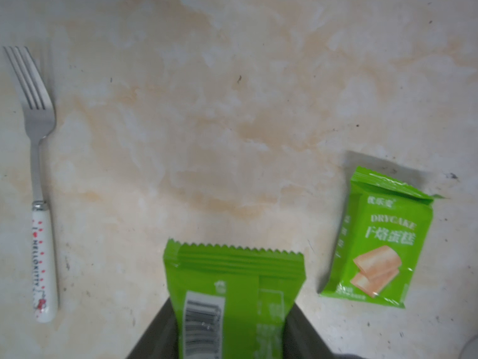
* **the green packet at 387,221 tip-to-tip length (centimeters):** 8
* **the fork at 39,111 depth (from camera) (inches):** 6
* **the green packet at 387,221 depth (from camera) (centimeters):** 13
